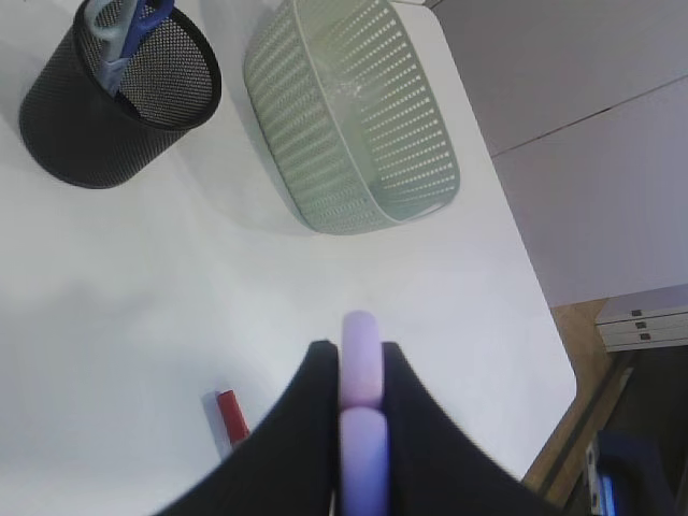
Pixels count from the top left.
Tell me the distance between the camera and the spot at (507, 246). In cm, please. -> 73.2cm
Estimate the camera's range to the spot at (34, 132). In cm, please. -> 31.6cm
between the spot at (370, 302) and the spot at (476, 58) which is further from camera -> the spot at (476, 58)
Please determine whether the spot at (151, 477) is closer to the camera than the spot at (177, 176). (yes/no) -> yes
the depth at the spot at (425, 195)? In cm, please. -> 51.0cm
